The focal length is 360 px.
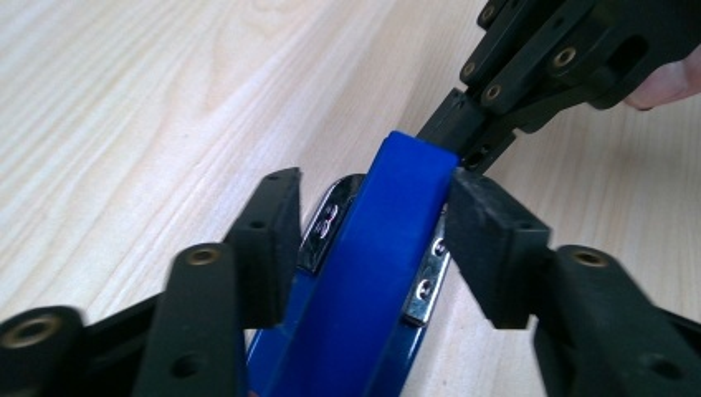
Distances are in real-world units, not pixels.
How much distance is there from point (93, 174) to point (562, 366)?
7.21 inches

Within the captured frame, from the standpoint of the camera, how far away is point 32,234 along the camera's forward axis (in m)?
0.145

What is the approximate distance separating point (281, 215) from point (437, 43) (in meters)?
0.171

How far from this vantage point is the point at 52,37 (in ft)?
0.620

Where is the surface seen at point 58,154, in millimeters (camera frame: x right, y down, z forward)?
(-132, -20, 161)

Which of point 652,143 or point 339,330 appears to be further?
point 652,143

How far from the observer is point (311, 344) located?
89mm

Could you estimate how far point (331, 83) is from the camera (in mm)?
187

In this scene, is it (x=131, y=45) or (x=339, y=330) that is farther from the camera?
(x=131, y=45)

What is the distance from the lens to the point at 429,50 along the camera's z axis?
0.661 feet

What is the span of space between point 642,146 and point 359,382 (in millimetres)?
192

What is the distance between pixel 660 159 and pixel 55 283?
0.920 ft

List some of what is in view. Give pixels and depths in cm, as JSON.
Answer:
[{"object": "stapler", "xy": [372, 273], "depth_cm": 9.3}]

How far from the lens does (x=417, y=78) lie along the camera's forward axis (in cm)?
19.2

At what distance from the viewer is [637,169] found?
0.177 meters

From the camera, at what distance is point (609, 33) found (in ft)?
0.274

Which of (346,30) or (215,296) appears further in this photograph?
(346,30)

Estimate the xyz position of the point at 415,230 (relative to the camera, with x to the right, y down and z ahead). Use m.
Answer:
(0.017, 0.008, 0.095)
